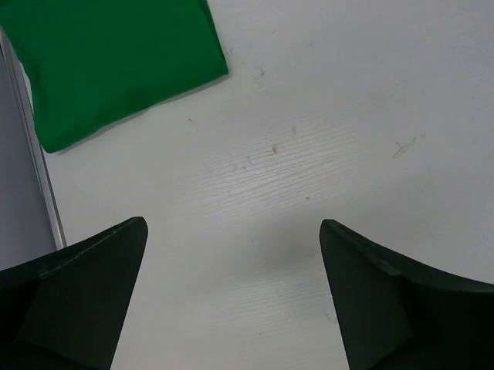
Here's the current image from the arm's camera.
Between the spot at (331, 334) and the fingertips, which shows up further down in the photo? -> the spot at (331, 334)
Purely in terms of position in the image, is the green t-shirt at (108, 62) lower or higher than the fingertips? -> higher
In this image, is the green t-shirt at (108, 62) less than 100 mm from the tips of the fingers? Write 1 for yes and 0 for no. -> 0
